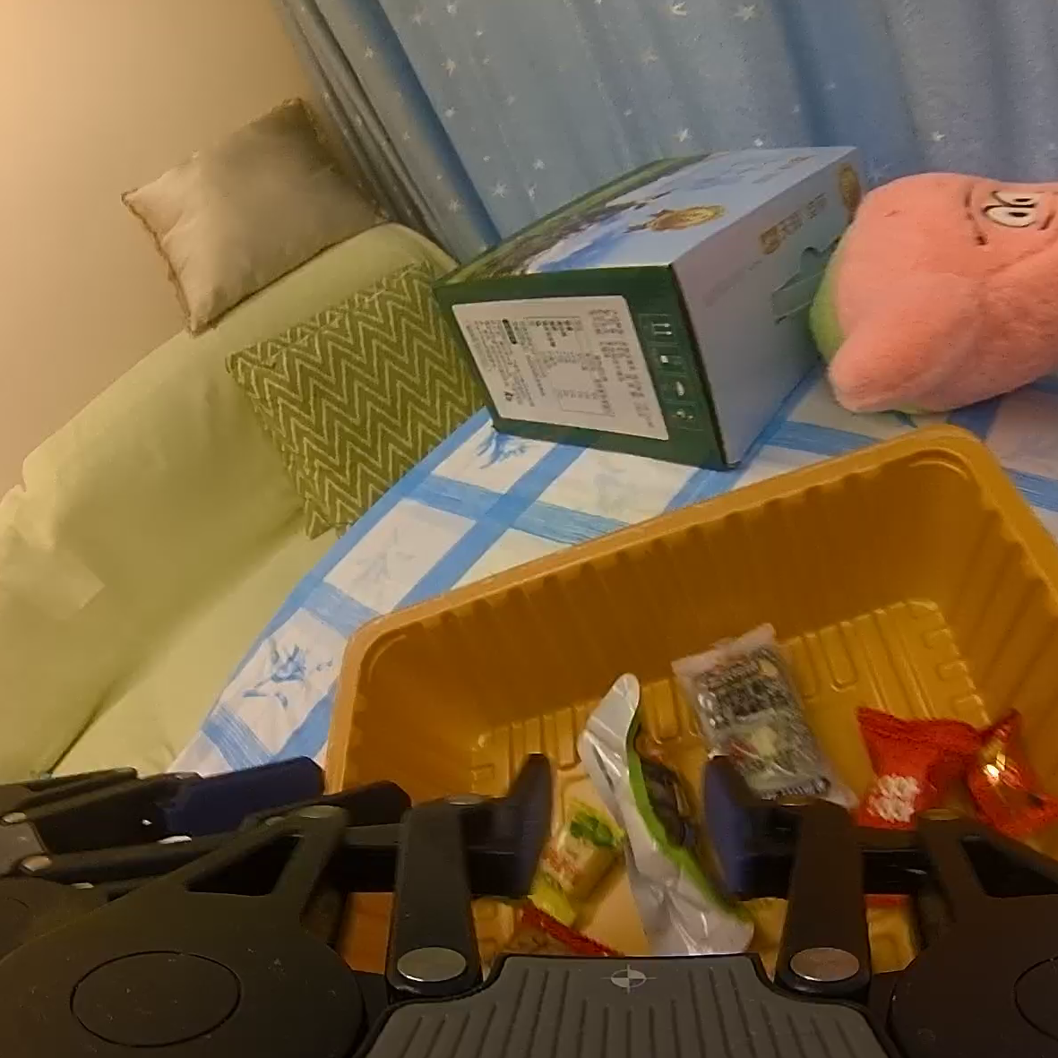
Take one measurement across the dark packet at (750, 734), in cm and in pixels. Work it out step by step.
Real size ≈ 3.7 cm
Opposite edges: (708, 754), (802, 710)
Size in pixels = √((802 - 708)² + (754 - 710)²) = 104 px
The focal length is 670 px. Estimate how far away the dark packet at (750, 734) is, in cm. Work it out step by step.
Depth = focal length × real size / size in pixels = 670 × 3.7 / 104 = 23.8 cm
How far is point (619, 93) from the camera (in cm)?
64.6
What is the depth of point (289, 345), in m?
0.978
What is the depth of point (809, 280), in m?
0.376
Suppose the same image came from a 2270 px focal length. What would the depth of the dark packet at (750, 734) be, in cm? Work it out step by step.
Depth = focal length × real size / size in pixels = 2270 × 3.7 / 104 = 80.8 cm
